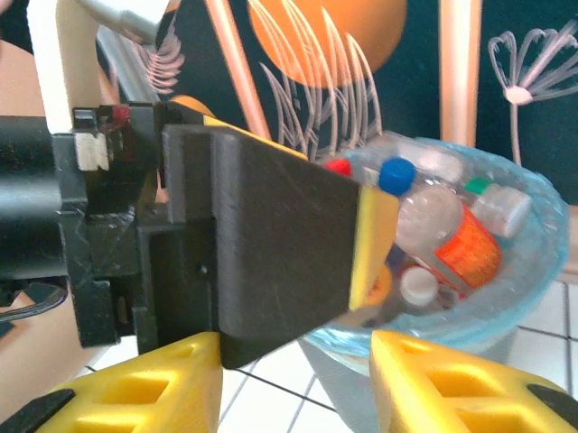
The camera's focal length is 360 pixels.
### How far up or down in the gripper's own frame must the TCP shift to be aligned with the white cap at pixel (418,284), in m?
The up/down offset of the white cap at pixel (418,284) from the tool axis, in the gripper's own frame, is 0.116 m down.

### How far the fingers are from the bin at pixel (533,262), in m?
0.220 m away.

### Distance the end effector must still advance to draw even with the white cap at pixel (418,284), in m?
It's 0.184 m.

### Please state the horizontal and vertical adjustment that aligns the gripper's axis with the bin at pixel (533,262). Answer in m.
The alignment correction needed for the bin at pixel (533,262) in the gripper's own frame is 0.163 m right and 0.060 m down.

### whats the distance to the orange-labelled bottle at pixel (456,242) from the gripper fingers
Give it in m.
Roughly 0.220 m.

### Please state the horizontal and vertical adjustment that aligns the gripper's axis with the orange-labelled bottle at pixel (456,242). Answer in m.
It's 0.126 m right and 0.064 m down in the gripper's frame.

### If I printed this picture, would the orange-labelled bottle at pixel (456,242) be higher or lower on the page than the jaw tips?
In the picture, the orange-labelled bottle at pixel (456,242) appears higher than the jaw tips.

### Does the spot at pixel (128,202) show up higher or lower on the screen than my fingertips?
The spot at pixel (128,202) is higher in the picture.

